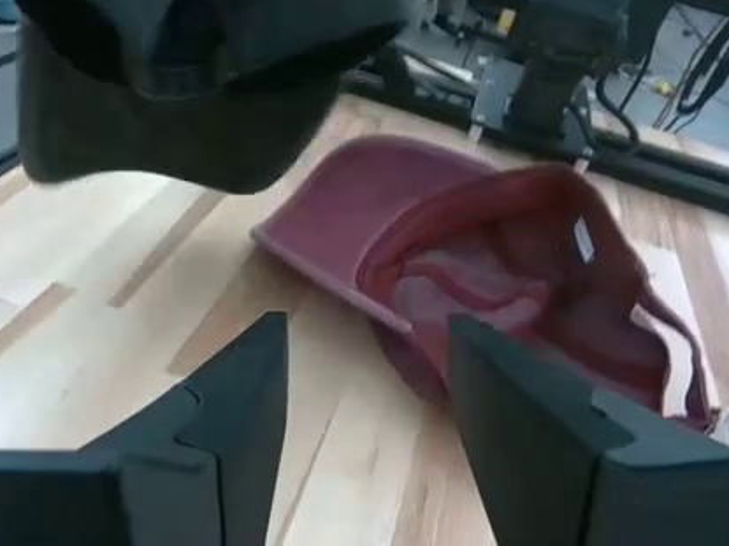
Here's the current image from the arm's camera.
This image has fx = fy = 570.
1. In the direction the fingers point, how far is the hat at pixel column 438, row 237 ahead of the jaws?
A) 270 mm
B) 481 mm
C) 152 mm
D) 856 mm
A
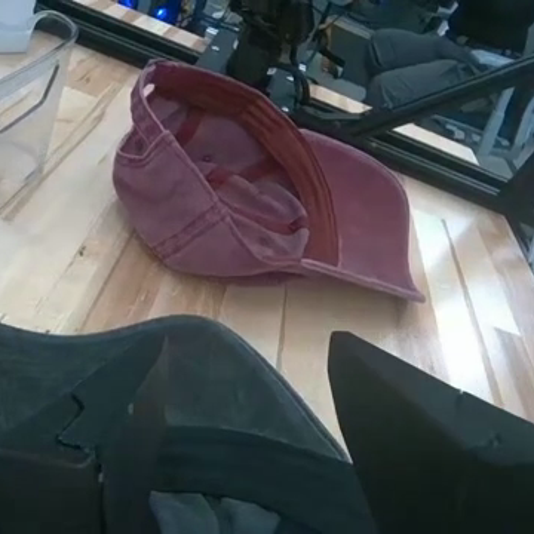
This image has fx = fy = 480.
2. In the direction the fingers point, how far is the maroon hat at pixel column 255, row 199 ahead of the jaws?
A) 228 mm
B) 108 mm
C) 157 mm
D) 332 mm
D
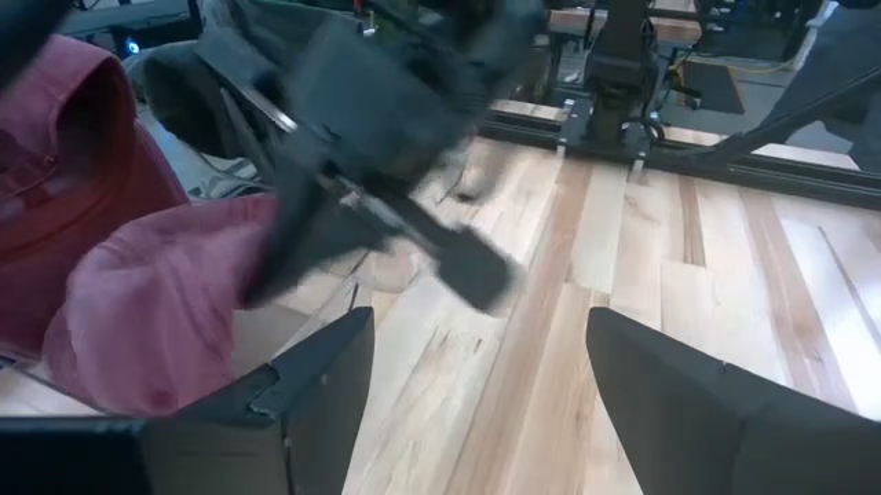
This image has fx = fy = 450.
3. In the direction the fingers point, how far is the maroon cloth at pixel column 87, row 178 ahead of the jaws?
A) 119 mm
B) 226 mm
B
